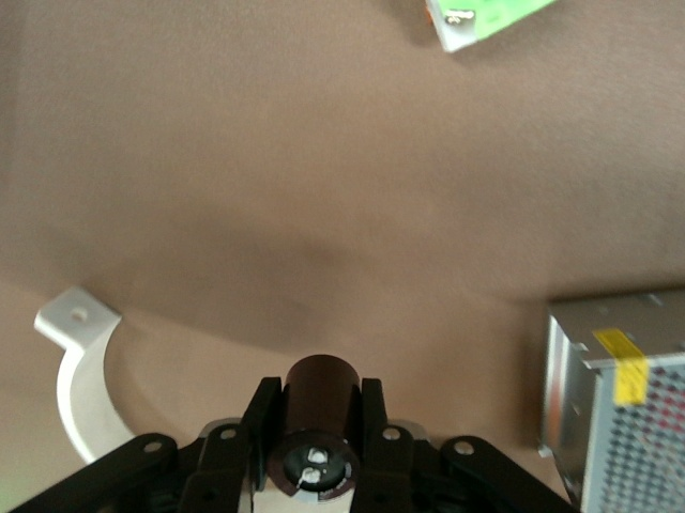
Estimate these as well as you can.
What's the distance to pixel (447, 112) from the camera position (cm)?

14.2

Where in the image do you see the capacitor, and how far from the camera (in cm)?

(318, 410), 13.0 centimetres

